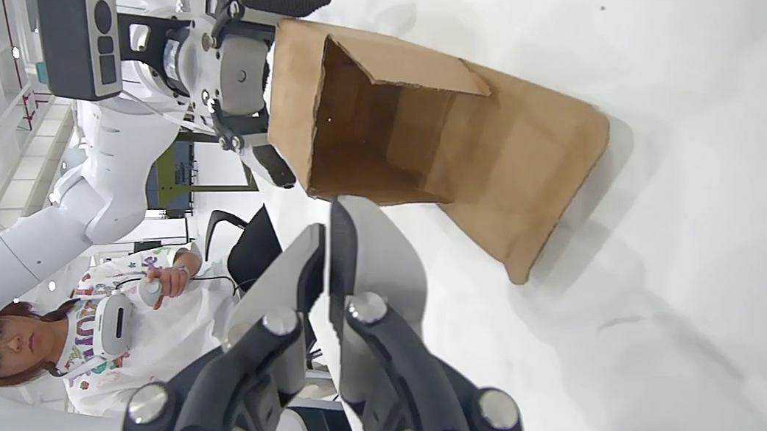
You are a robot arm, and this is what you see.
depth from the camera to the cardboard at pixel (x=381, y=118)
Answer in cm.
about 24.2cm

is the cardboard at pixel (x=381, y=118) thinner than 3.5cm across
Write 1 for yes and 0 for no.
0

